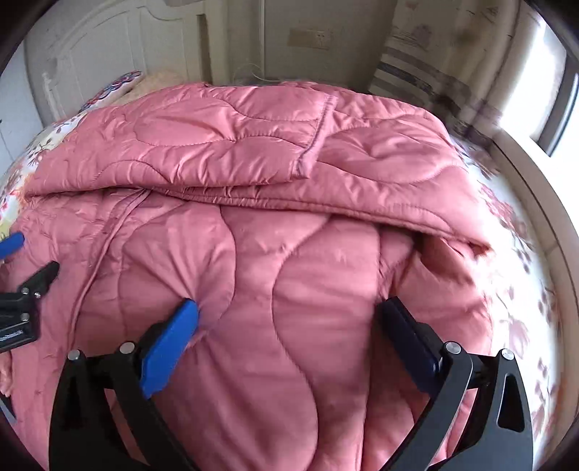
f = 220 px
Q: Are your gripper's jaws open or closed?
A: Open, spread wide apart
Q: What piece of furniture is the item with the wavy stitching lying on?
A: Bed
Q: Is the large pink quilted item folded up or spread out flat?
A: Folded up
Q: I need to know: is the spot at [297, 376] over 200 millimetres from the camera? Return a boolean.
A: false
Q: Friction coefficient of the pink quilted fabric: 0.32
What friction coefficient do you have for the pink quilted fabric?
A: 0.32
